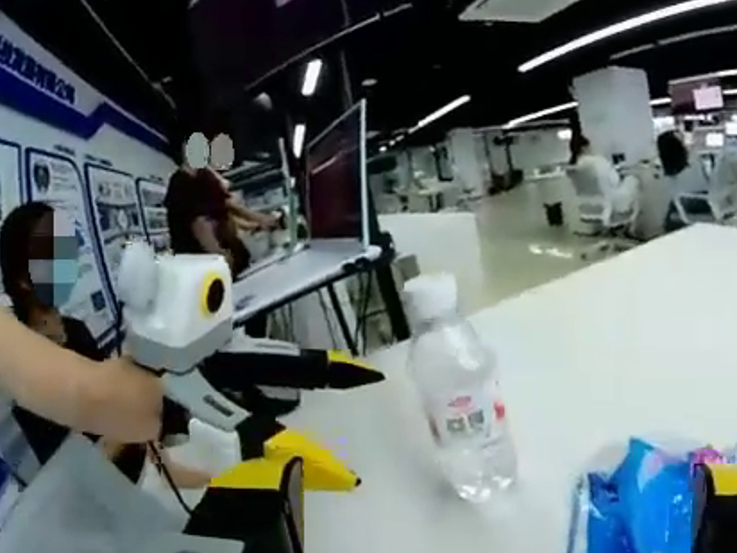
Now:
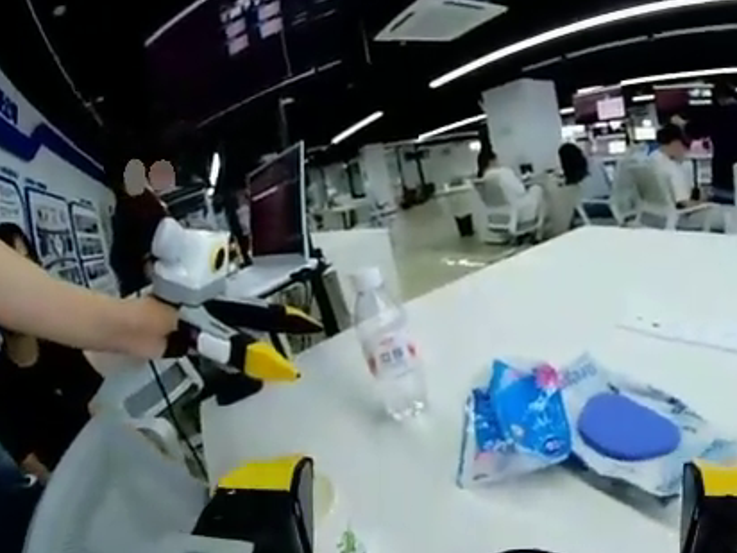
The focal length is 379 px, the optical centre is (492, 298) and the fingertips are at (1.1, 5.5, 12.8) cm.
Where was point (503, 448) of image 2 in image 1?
out of view
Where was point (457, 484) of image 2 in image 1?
out of view
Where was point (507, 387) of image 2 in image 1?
[648, 483]
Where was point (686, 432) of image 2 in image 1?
out of view
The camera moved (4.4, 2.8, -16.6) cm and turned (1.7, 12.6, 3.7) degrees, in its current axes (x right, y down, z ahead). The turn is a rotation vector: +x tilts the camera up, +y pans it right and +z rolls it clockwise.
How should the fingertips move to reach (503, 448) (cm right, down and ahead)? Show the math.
Same point in image 1: out of view, so can't triangulate
Estimated depth ≈ 29.2 cm
Right of the camera ≈ 0.9 cm
Down from the camera ≈ 12.2 cm
From the fingertips = (right, down, depth) - fingertips = (0.9, 12.2, 29.2) - (1.1, 5.5, 12.8) = (-0.2, 6.7, 16.4) cm
Between the fingers? no
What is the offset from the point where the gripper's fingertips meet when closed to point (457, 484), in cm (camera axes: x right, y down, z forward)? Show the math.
Same point in image 1: out of view, so can't triangulate
Estimated depth ≈ 31.3 cm
Right of the camera ≈ -3.2 cm
Down from the camera ≈ 16.8 cm
From the fingertips = (right, down, depth) - fingertips = (-3.2, 16.8, 31.3) - (1.1, 5.5, 12.8) = (-4.3, 11.3, 18.5) cm
Between the fingers? no
